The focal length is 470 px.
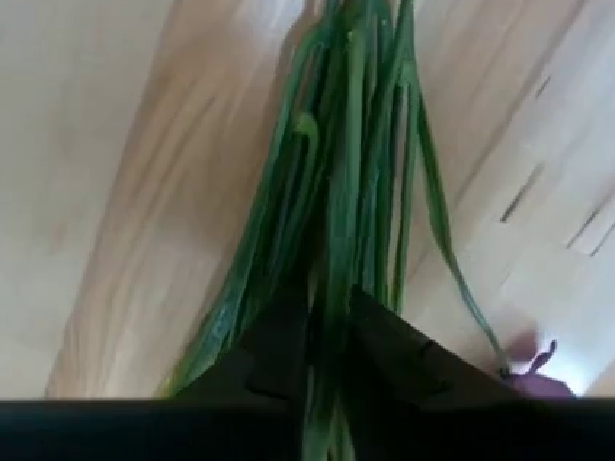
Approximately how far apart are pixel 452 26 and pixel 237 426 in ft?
0.310

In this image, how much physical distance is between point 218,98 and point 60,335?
68mm

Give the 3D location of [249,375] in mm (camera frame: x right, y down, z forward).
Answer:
(-8, 20, 63)

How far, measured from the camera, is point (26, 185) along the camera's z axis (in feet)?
0.296

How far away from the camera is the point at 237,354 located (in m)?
0.069

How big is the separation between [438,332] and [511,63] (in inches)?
3.03

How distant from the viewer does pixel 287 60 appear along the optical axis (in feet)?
0.307

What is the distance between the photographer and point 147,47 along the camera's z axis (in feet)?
0.278

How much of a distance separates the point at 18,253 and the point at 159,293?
32 millimetres

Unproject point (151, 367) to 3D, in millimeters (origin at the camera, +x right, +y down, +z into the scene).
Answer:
(-41, 36, 120)

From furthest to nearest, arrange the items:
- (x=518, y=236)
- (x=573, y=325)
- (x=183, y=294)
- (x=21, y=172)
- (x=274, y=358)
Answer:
(x=573, y=325) → (x=518, y=236) → (x=183, y=294) → (x=21, y=172) → (x=274, y=358)

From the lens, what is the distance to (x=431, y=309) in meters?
0.138

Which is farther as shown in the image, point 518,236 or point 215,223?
point 518,236

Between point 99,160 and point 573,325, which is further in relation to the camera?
point 573,325

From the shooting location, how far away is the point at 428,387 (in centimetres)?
6.2

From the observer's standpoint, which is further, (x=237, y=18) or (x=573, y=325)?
(x=573, y=325)

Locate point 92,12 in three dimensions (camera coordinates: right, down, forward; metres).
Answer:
(-0.038, -0.039, 0.080)

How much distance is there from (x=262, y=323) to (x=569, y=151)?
0.309 feet

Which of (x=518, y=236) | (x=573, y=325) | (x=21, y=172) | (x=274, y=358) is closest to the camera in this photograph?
(x=274, y=358)

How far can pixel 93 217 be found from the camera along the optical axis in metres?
0.097

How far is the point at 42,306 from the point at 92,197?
30 mm

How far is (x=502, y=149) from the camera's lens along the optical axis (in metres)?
0.119

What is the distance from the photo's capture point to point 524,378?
0.534ft
